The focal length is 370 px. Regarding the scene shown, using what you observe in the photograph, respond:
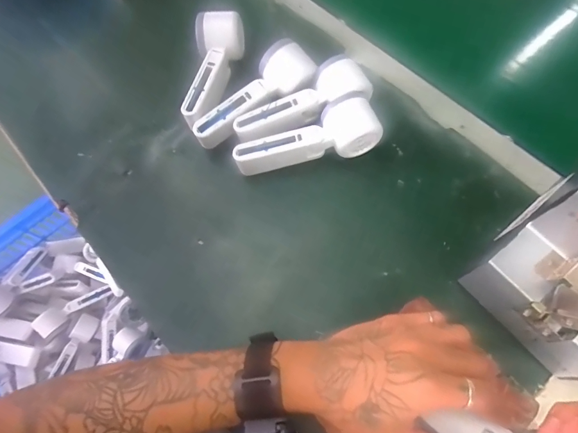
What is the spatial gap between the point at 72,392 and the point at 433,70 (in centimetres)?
148.2

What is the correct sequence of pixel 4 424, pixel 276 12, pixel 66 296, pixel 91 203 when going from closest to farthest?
pixel 4 424, pixel 91 203, pixel 276 12, pixel 66 296

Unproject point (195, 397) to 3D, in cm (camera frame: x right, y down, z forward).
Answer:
(-7.1, 13.9, 28.5)

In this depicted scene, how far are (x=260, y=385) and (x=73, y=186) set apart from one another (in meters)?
0.318

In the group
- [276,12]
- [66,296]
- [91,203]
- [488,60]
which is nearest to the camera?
[91,203]

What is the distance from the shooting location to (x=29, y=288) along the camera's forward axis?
76.6cm

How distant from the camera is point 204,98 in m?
0.431

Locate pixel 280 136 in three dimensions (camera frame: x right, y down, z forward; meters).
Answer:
(-0.009, -0.088, 0.408)

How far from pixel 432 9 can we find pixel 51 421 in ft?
4.947

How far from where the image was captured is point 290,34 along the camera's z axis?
0.535 metres

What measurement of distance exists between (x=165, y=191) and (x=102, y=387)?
0.215 m

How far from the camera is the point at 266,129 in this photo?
42.9cm

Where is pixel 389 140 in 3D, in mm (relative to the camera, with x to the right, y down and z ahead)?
(121, -92, 443)

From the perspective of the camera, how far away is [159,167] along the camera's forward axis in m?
0.437

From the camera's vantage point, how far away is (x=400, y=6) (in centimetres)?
130.3

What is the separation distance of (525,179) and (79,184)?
510 mm

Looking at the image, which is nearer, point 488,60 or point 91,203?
point 91,203

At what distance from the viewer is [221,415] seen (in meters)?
0.284

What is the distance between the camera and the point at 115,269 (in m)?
0.401

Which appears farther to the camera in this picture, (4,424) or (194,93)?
(194,93)

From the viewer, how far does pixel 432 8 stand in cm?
129.2

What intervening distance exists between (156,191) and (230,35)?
8.58 inches

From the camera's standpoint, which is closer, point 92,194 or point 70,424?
point 70,424
